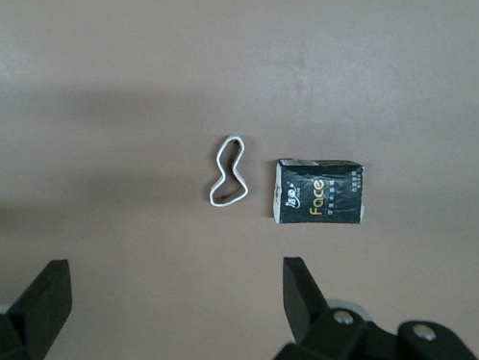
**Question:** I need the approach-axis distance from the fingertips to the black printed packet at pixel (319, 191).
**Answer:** 150 mm more.

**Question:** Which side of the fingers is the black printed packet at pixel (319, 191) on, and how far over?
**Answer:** Estimate: 113 mm right.

